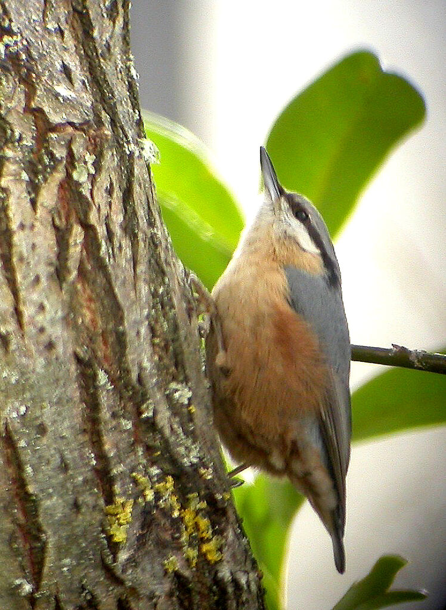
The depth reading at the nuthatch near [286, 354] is 288 mm.
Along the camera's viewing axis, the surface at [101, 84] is 225 mm out.
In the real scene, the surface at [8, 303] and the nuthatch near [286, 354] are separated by 102 mm, point to point.
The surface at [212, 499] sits 241 mm from the camera.
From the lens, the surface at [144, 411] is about 229 mm away.
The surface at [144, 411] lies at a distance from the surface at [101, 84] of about 78 mm.
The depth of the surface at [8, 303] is 213 mm.
